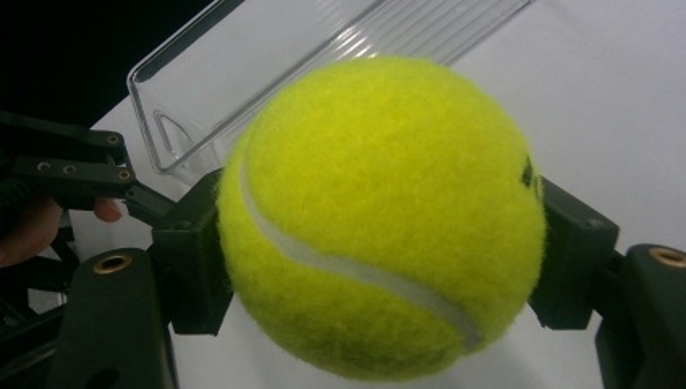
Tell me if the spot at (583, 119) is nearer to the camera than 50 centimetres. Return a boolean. True
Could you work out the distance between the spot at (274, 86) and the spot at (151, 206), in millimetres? 144 millimetres.
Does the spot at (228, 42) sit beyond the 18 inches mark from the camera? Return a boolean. False
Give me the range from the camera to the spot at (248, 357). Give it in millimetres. 201 millimetres.
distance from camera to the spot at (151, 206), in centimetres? 17.9 centimetres.
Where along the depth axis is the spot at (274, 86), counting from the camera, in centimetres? 28.0 centimetres.
